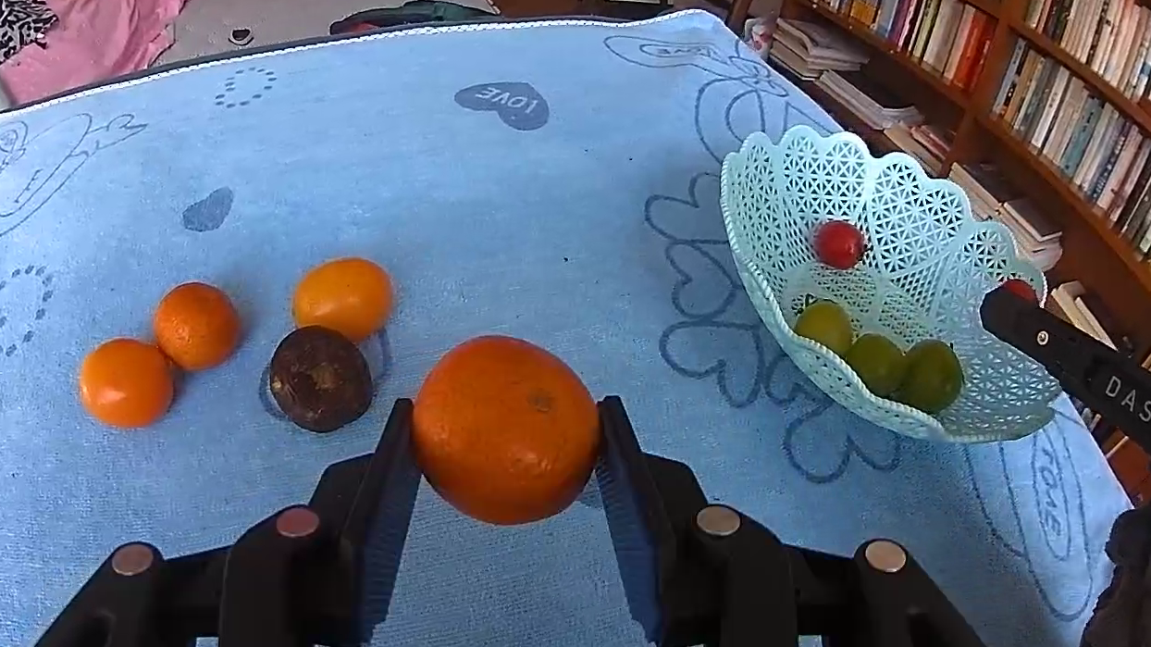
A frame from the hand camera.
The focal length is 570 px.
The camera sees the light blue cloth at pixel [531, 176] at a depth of 33.4 centimetres.
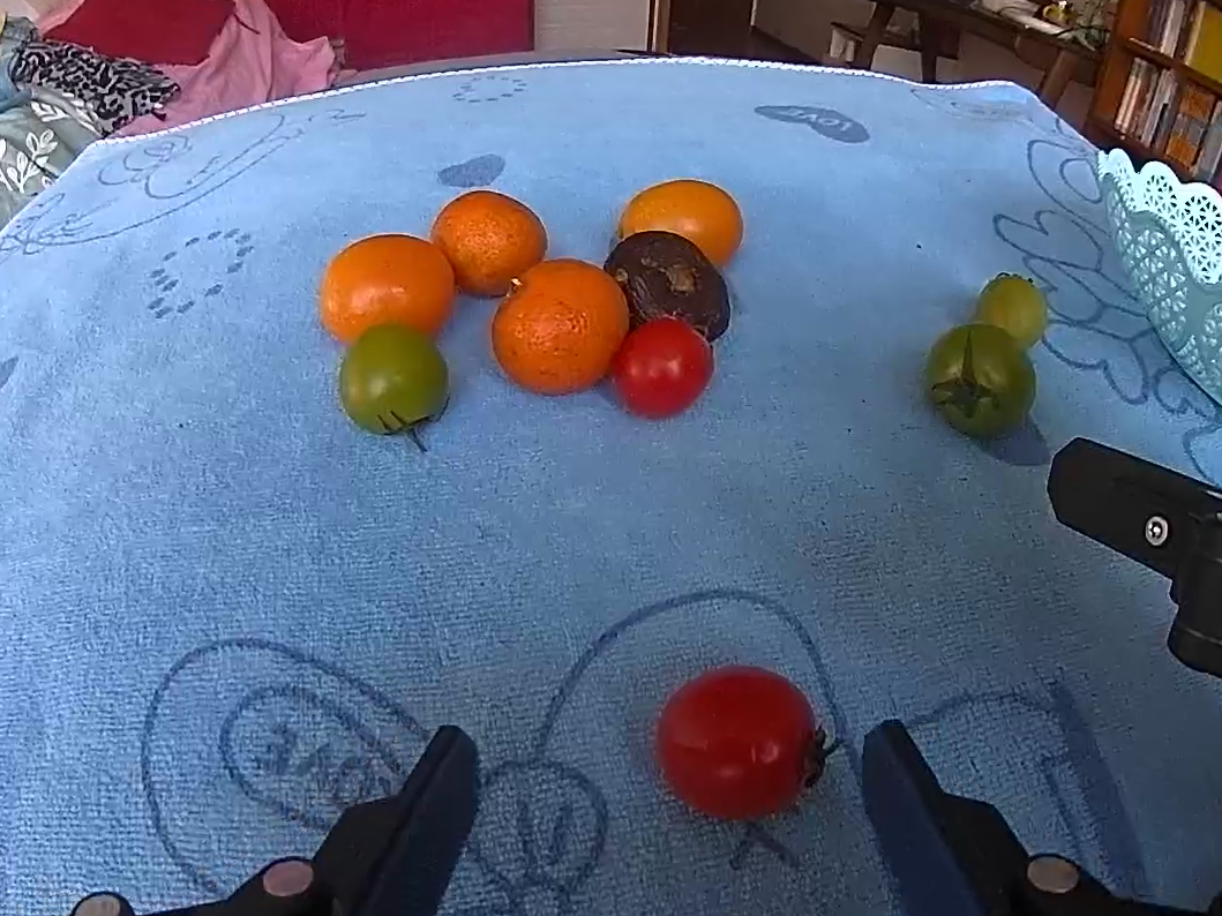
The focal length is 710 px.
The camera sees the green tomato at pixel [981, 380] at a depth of 18.2 centimetres.
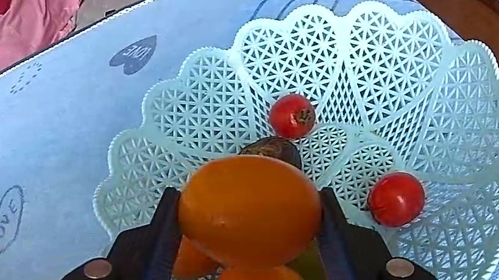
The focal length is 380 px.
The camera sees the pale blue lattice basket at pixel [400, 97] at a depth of 21.4 centimetres.
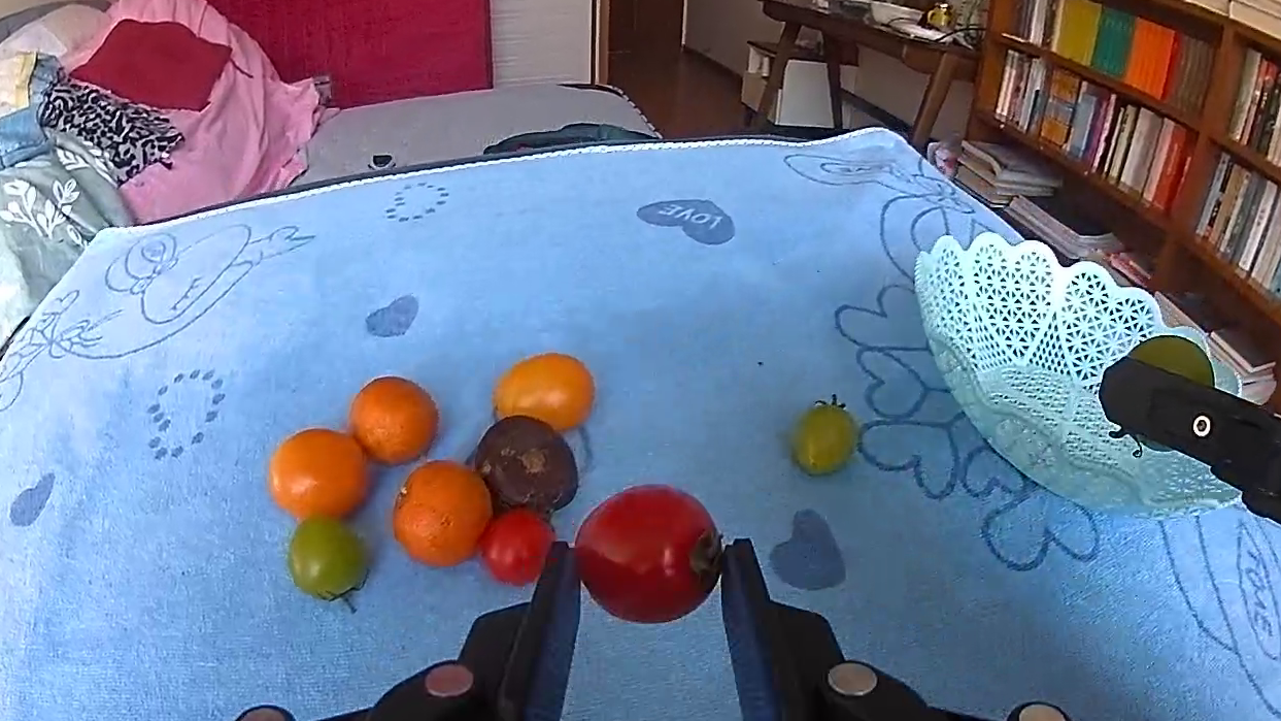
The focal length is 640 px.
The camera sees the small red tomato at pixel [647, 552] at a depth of 11.3 centimetres.
